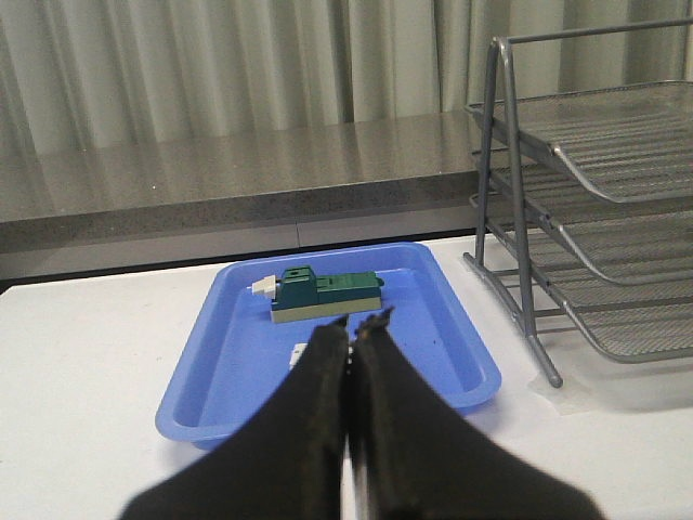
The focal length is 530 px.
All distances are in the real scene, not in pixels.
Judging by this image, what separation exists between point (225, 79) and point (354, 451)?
1228mm

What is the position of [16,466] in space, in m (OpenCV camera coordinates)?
(-0.253, 0.176, 0.408)

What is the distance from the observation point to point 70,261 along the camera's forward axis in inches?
29.73

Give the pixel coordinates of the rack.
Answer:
[584, 217]

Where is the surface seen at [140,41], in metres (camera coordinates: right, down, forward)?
(-0.455, -0.427, 1.176)

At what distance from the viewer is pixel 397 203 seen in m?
0.741

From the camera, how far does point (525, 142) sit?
449mm

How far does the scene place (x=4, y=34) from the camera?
1171mm

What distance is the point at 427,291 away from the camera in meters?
0.578

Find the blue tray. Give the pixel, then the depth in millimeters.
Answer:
(454, 336), 476 millimeters

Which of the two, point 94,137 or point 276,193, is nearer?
point 276,193

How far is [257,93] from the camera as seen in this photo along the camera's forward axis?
1.268 metres

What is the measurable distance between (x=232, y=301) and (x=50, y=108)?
0.938 m

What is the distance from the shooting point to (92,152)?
4.033 feet

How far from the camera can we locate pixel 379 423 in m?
0.079

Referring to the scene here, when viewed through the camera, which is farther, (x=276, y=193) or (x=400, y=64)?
(x=400, y=64)

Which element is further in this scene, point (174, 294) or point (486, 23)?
point (486, 23)

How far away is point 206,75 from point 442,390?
101.5 centimetres

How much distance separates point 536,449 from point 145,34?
1158mm
